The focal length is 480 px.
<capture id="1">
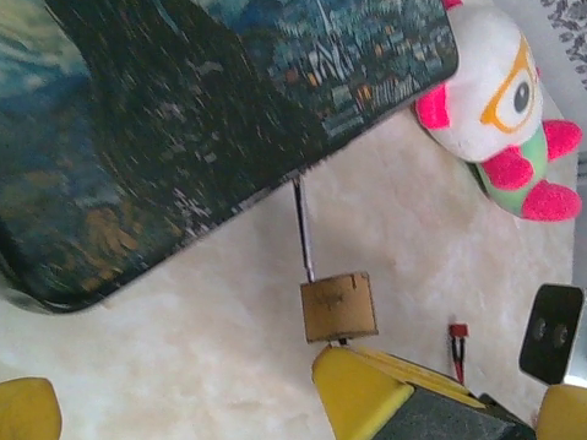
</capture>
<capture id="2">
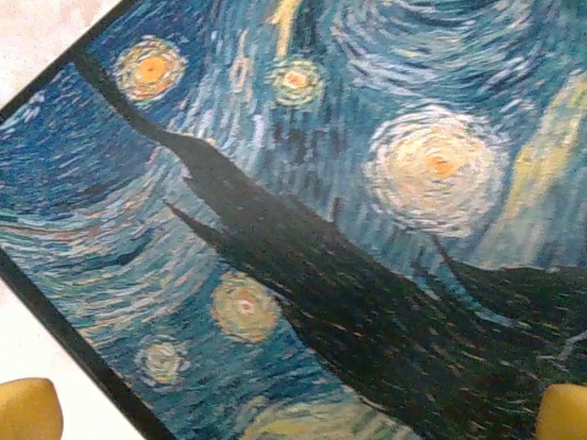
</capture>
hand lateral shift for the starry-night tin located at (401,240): right: 0.023 meters
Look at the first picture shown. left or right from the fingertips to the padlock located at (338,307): right
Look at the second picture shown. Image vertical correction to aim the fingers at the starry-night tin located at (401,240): up
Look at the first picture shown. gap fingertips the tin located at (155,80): 0.093 meters
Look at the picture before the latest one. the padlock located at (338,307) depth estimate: 0.202 meters
